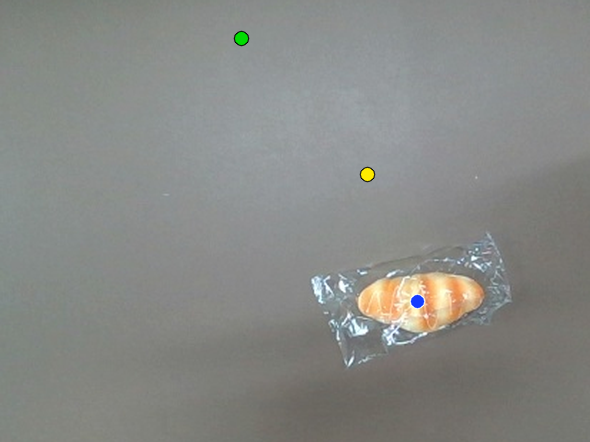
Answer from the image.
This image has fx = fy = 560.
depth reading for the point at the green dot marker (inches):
24.4
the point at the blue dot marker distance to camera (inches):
22.7
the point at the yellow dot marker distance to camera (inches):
24.0
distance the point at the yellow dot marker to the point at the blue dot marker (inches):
5.9
